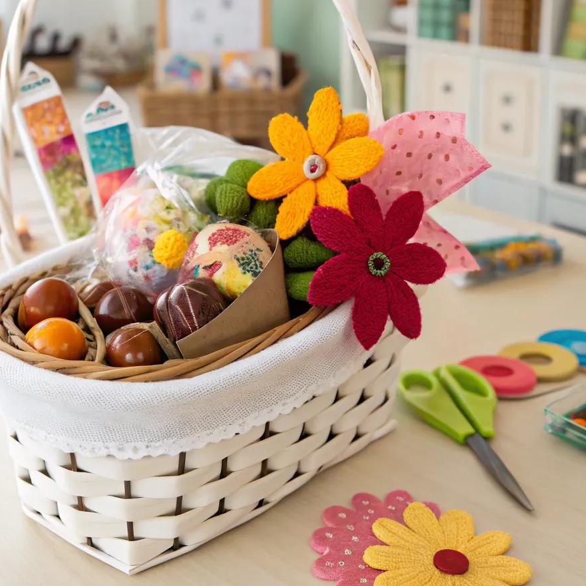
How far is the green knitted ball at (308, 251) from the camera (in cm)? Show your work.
Opposite edges: (282, 252), (332, 252)
Actual span parallel to the image plane ≈ 4.2 cm
Apparent span = 332 - 282 = 50 px
Focal length ≈ 970 px
Depth = focal length × actual span / apparent span = 970 × 4.2 / 50 = 81.5 cm
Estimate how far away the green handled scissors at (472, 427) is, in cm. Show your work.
Opposite edges: (398, 391), (533, 509)
Actual span parallel to the image plane ≈ 17.4 cm
Apparent span = √((533 - 398)² + (509 - 391)²) = 179 px
Depth = focal length × actual span / apparent span = 970 × 17.4 / 179 = 94.3 cm
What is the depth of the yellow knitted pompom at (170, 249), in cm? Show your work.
Opposite edges: (178, 230), (163, 266)
Actual span parallel to the image plane ≈ 3.5 cm
Apparent span = √((178 - 163)² + (266 - 230)²) = 39 px
Depth = focal length × actual span / apparent span = 970 × 3.5 / 39 = 87.1 cm
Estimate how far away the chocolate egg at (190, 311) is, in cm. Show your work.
Opposite edges: (159, 326), (217, 287)
Actual span parallel to the image plane ≈ 5.4 cm
Apparent span = √((217 - 159)² + (326 - 287)²) = 70 px
Depth = focal length × actual span / apparent span = 970 × 5.4 / 70 = 74.8 cm
